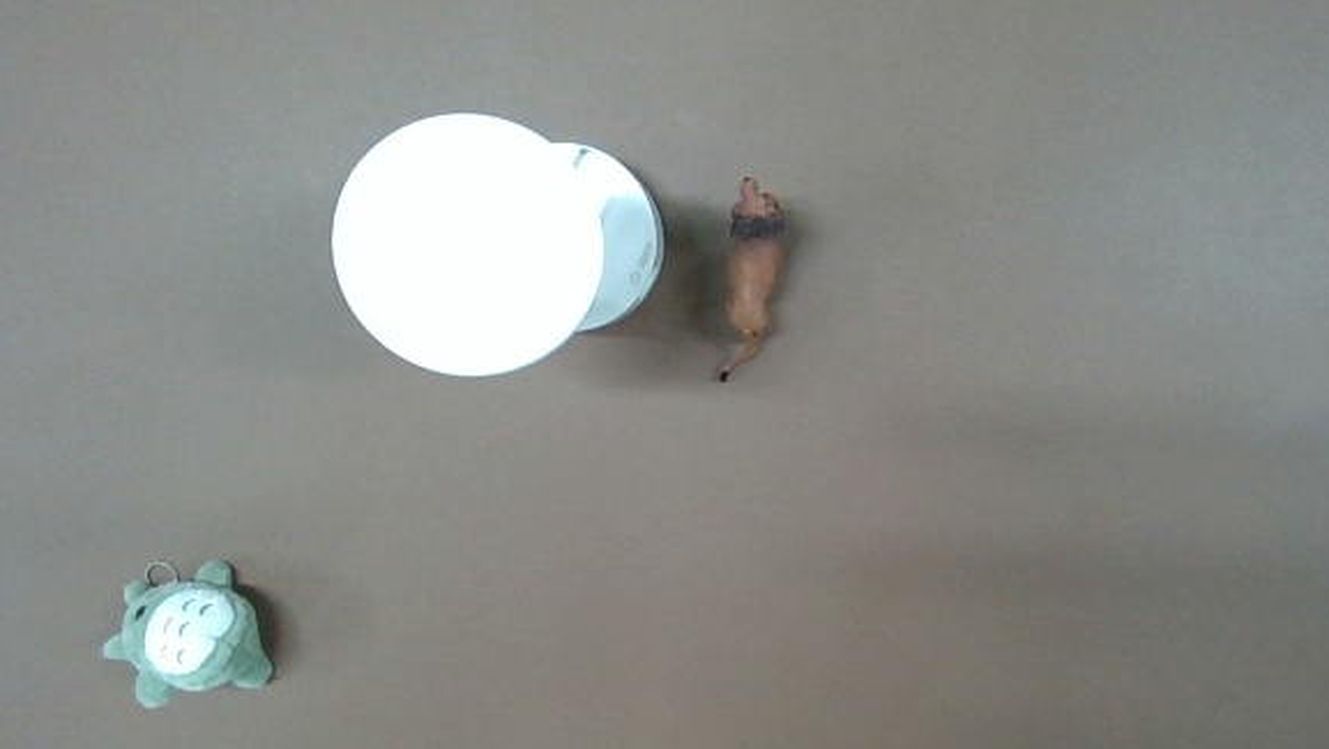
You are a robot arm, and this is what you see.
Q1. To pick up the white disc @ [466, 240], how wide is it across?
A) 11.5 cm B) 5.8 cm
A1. A

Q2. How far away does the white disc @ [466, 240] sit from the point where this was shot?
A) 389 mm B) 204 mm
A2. A

